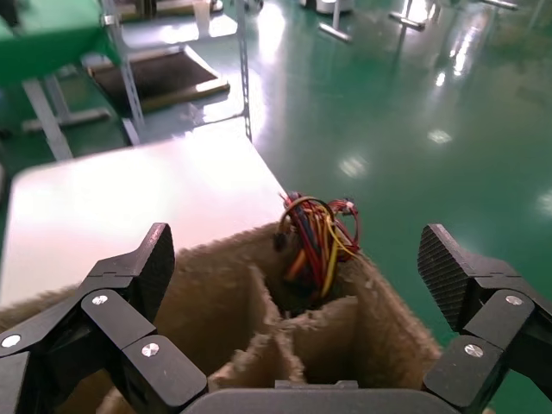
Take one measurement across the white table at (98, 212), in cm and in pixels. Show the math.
Real span ≈ 59.6 cm
Endpoints: (4, 242), (263, 160)
Span in pixels = √((263 - 4)² + (242 - 160)²) = 272 px
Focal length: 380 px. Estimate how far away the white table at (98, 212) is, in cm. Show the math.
Distance = focal length · real span / span in pixels = 380 · 59.6 / 272 = 83.3 cm
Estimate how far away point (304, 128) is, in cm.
232.8
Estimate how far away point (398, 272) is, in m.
1.504
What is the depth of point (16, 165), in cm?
205.1
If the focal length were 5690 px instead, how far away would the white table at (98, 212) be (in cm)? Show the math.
Distance = focal length · real span / span in pixels = 5690 · 59.6 / 272 = 1246.8 cm
